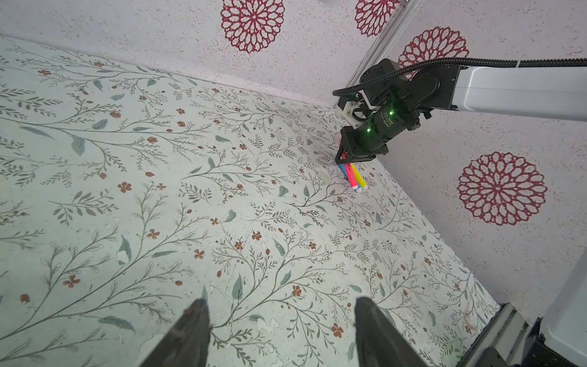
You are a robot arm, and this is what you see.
**Work out how far point (x=538, y=131) is from the camera's viewpoint. Tell me briefly.**
Looks like 57.3 centimetres.

**Point (x=306, y=336) or point (x=138, y=80), which one's closer? Tell me briefly.**
Point (x=306, y=336), I think.

**Point (x=65, y=222) or point (x=419, y=140), which one's closer? Answer in a sentence.**
Point (x=65, y=222) is nearer.

**Under 70 centimetres from the camera, point (x=305, y=258)?**
yes

**Depth to point (x=186, y=59), please. Tell me briefly.**
Estimated at 59.9 centimetres.

